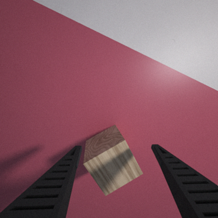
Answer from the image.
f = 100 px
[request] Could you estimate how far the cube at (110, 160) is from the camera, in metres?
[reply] approximately 0.108 m
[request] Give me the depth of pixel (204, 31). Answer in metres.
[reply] approximately 0.151 m
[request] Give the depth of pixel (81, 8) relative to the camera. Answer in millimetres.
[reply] approximately 122 mm
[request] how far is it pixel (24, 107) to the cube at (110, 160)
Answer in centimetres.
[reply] approximately 12.6 cm
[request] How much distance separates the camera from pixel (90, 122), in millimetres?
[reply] approximately 148 mm
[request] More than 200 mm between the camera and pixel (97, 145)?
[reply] no
